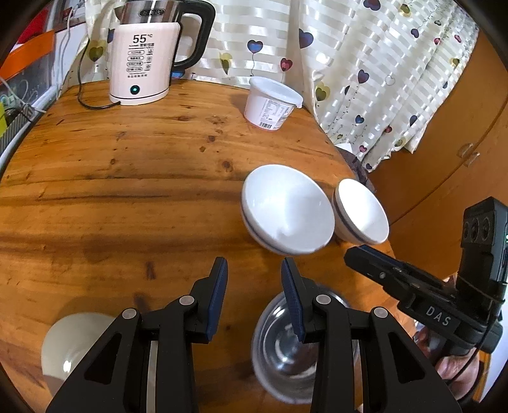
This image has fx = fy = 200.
* **Euclidean the steel bowl seen at column 283, row 363–the small bowl seen at column 286, row 208:** 18.4 cm.
* **the small bowl seen at column 286, row 208 est. width:** 10.9 cm.
* **the small bowl seen at column 286, row 208 distance from viewpoint:** 24.2 cm.
* **the white cup seen at column 270, row 101 observed depth:** 32.3 cm.
* **the steel bowl seen at column 283, row 363 camera distance:** 15.9 cm.
